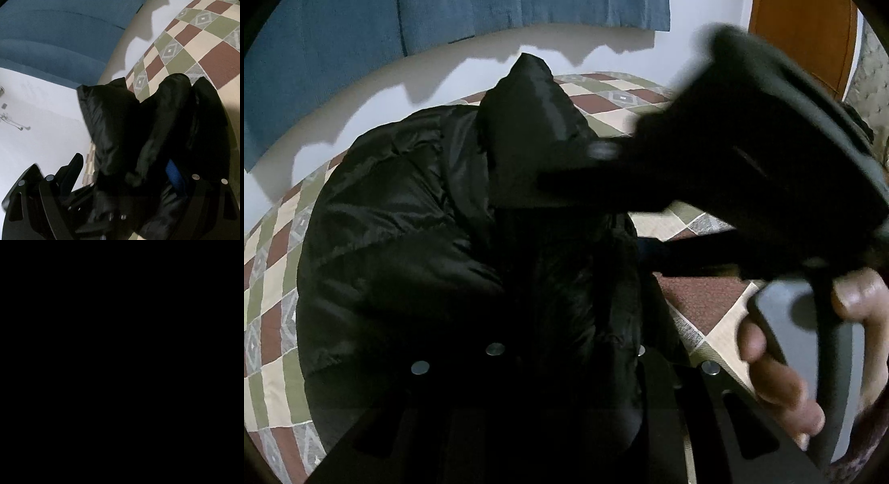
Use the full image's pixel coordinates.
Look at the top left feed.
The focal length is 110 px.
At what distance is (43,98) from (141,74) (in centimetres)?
93.3

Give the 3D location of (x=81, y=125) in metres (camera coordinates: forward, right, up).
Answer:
(1.220, -0.433, -0.058)

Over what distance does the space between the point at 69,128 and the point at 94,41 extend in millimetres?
965

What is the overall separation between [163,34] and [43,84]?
936 millimetres

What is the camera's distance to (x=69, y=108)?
39.74 inches

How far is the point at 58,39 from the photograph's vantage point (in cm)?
41.3

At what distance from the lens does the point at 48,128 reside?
3.478 ft

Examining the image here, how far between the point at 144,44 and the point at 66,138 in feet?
3.647

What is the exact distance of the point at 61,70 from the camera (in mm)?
558

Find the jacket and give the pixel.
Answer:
(158, 120)

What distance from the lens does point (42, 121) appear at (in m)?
1.047

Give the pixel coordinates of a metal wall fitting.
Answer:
(20, 128)

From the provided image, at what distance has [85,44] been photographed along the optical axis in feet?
1.510

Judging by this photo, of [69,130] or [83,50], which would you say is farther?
[69,130]

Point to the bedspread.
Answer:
(213, 46)

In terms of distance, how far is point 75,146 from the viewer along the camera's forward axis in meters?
1.134

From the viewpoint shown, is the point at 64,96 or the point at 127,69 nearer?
the point at 127,69

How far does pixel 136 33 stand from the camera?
0.472 meters

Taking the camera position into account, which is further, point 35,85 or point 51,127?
point 51,127

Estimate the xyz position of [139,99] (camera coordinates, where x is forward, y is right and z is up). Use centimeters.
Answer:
(42.7, 7.4, 7.7)
